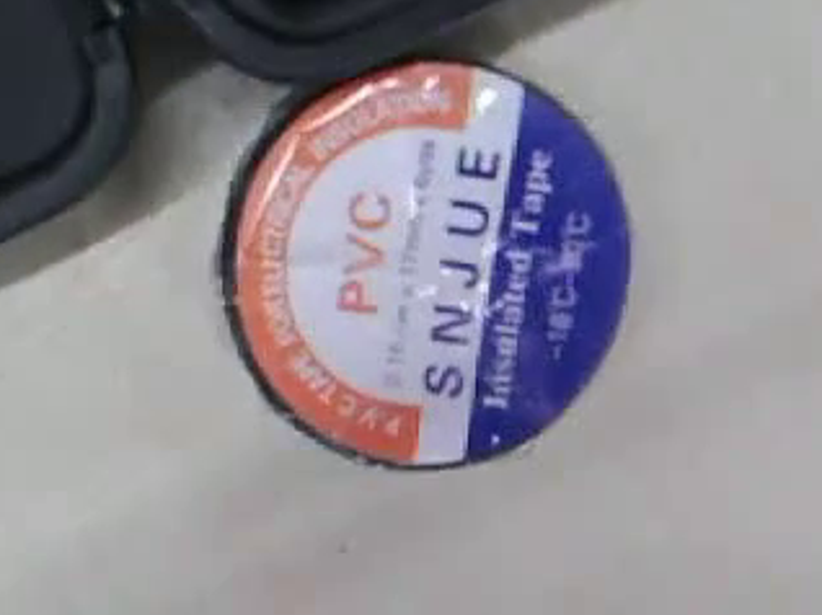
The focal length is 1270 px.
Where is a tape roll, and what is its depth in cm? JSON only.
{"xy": [425, 254], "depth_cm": 16.2}
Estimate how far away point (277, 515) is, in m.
0.185
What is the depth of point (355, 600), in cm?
18.8
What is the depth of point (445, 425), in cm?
16.4
